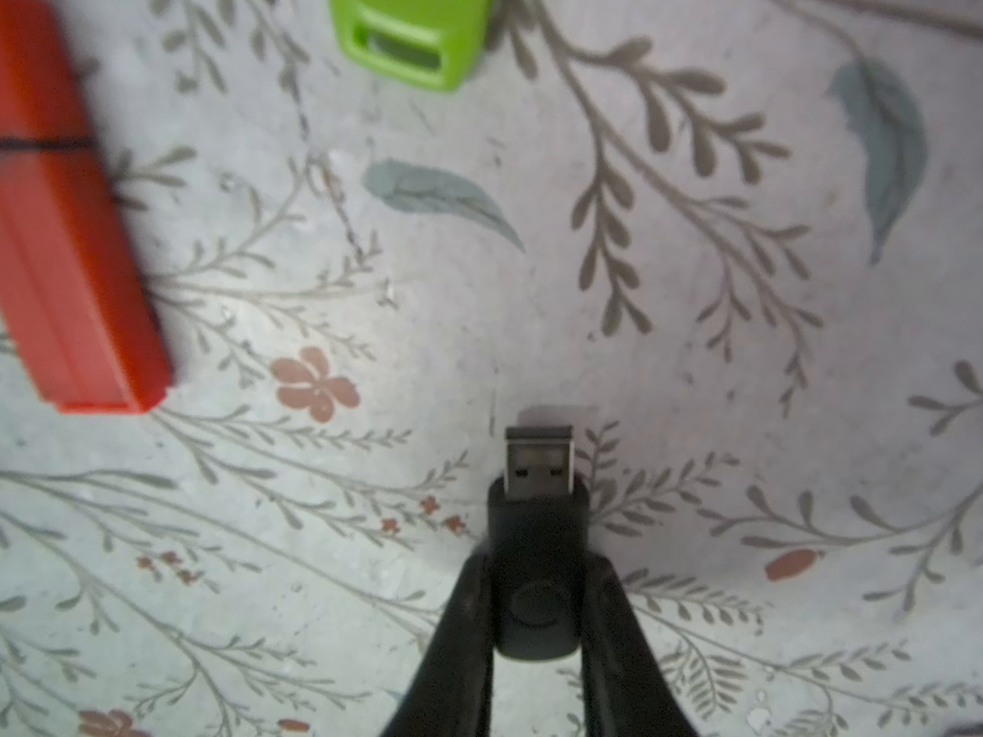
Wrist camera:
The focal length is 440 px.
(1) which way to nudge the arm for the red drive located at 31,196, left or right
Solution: left
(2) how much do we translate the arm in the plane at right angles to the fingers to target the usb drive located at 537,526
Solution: 1 mm to the left, 19 mm up
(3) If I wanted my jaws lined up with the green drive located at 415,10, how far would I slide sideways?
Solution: 14 mm to the left
